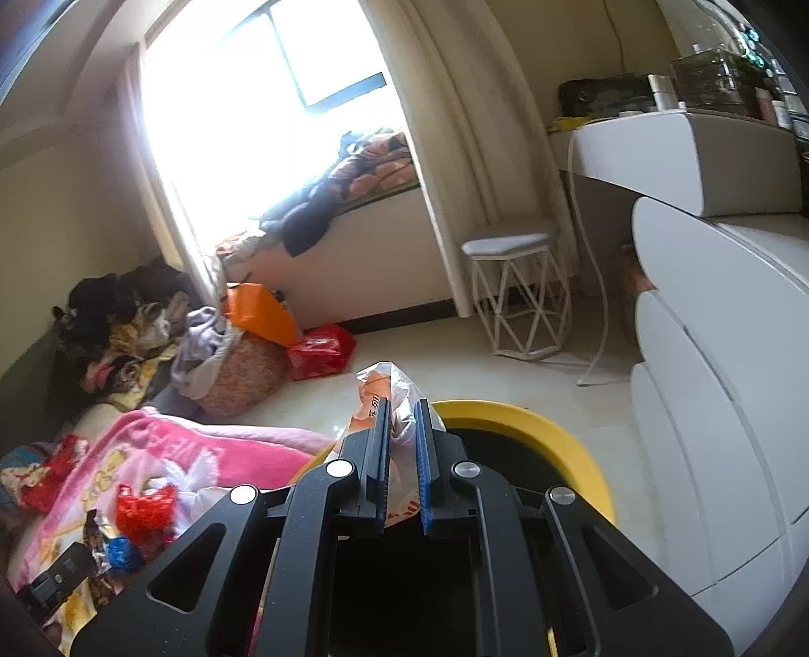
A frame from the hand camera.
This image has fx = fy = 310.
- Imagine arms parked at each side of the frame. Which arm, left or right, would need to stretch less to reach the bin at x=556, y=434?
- Right.
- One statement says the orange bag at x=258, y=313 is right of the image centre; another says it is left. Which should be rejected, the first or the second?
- The first.
